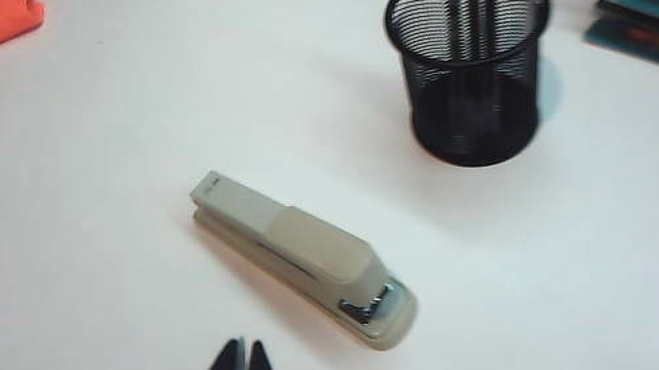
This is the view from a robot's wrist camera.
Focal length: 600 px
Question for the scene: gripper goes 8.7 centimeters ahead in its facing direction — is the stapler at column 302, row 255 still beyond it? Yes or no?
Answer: yes
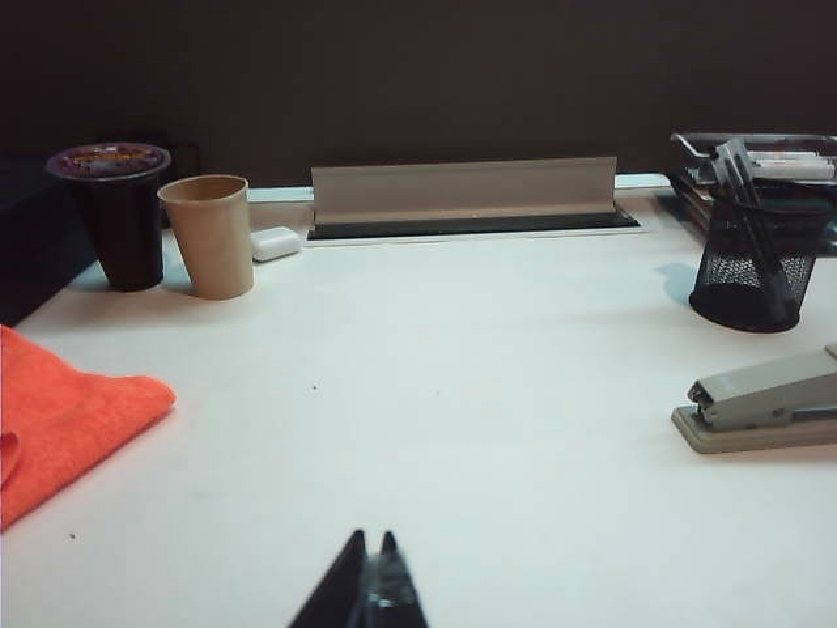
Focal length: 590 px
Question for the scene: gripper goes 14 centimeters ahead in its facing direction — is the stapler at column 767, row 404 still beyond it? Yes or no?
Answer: yes
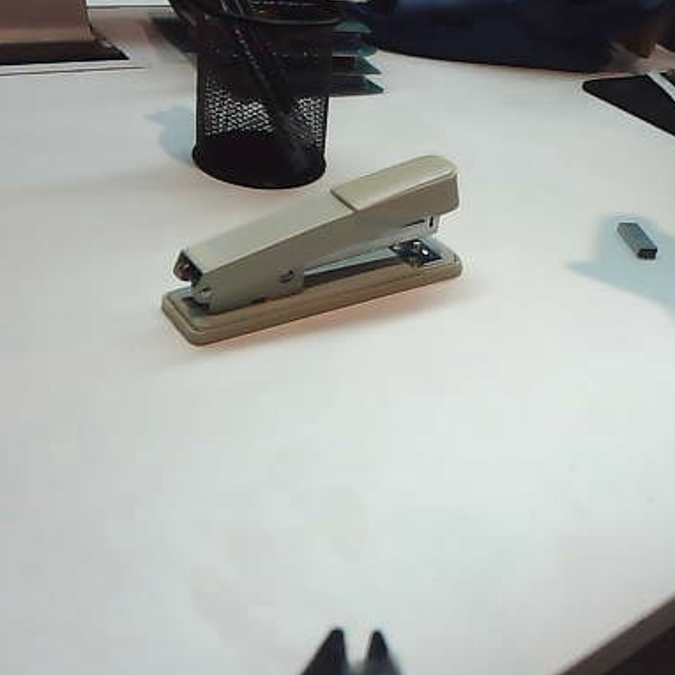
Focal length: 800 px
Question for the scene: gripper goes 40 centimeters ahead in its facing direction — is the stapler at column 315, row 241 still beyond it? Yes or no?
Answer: no
